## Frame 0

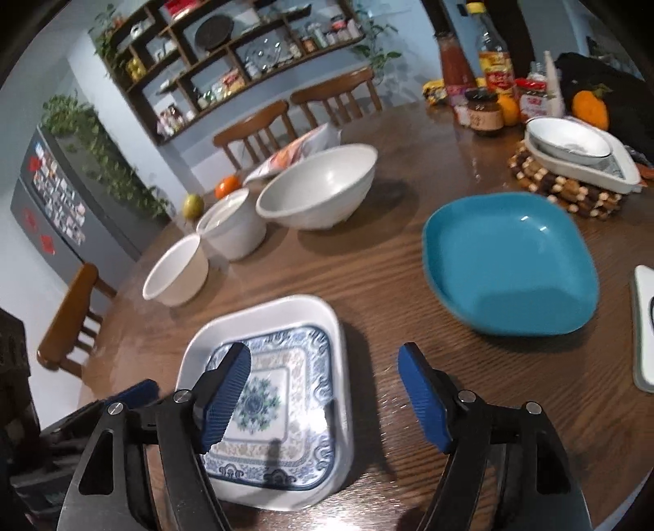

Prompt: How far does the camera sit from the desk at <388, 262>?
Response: roughly 20.7 cm

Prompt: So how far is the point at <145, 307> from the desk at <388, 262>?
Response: roughly 41.1 cm

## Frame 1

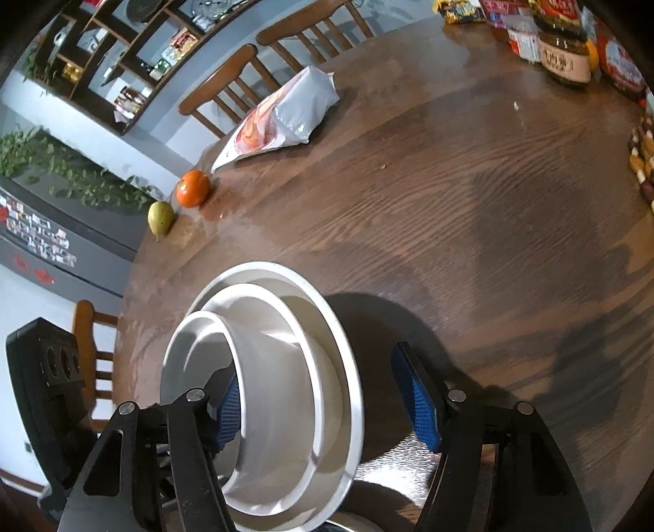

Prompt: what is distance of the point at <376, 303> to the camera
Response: roughly 14.1 cm

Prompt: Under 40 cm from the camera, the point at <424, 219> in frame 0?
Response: yes

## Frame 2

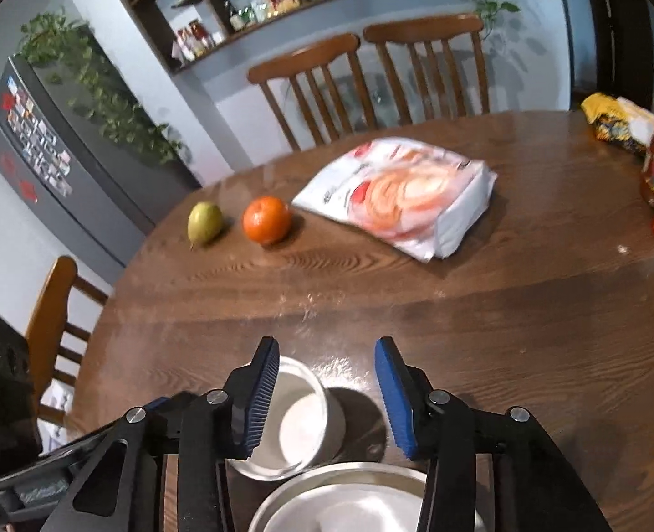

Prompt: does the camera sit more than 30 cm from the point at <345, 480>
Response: no

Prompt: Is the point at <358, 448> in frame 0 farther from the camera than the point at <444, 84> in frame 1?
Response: no

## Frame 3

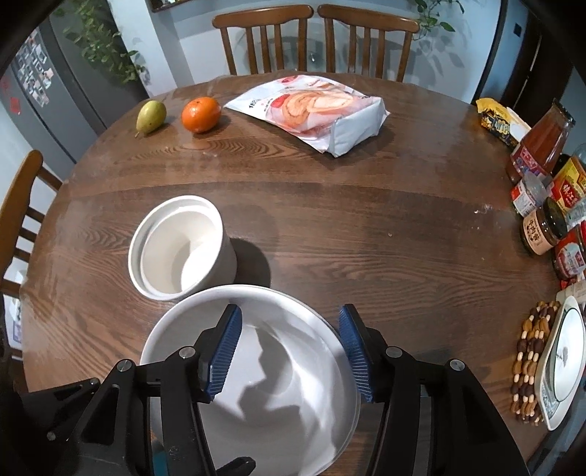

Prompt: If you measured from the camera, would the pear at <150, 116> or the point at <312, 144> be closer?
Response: the point at <312, 144>

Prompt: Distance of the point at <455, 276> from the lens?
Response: roughly 18.0 cm

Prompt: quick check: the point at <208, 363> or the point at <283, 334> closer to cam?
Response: the point at <208, 363>

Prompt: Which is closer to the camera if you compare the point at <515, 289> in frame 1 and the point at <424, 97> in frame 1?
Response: the point at <515, 289> in frame 1

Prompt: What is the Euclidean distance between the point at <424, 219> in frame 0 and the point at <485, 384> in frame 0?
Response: roughly 16.2 cm

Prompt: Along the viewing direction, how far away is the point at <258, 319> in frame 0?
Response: roughly 19.5 cm

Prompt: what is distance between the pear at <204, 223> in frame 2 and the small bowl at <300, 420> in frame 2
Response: roughly 30.2 cm

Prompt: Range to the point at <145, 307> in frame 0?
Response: roughly 36.5 cm

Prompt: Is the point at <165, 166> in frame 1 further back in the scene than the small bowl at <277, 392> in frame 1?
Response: yes

